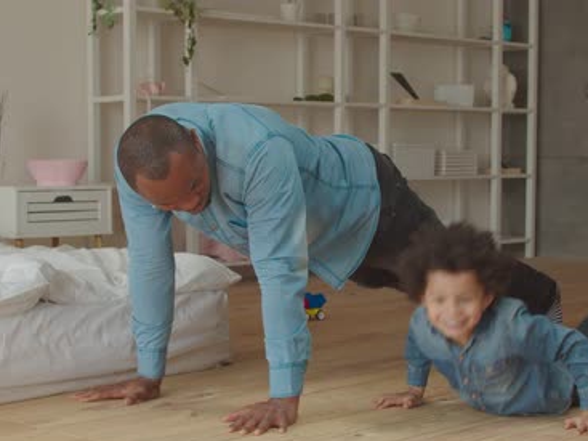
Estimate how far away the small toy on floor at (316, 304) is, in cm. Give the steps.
Opposite edges: (315, 292), (316, 320)
Real size: about 11.1 cm
Apparent size = sqrt((316 - 315)^2 + (320 - 292)^2) = 28 px
Focal length: about 1090 px
Distance = focal length * real size / apparent size = 1090 * 11.1 / 28 = 432.1 cm
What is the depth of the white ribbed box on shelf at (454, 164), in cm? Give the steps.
Opposite edges: (435, 163), (478, 163)
Real size: about 26.8 cm
Apparent size = 478 - 435 = 43 px
Distance = focal length * real size / apparent size = 1090 * 26.8 / 43 = 679.3 cm
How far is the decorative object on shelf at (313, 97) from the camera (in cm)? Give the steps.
Opposite edges: (293, 97), (334, 97)
Real size: about 22.7 cm
Apparent size = 334 - 293 = 41 px
Distance = focal length * real size / apparent size = 1090 * 22.7 / 41 = 603.5 cm
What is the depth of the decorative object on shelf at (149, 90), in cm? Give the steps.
Opposite edges: (138, 91), (165, 87)
Real size: about 13.6 cm
Apparent size = sqrt((165 - 138)^2 + (91 - 87)^2) = 27 px
Distance = focal length * real size / apparent size = 1090 * 13.6 / 27 = 549.0 cm
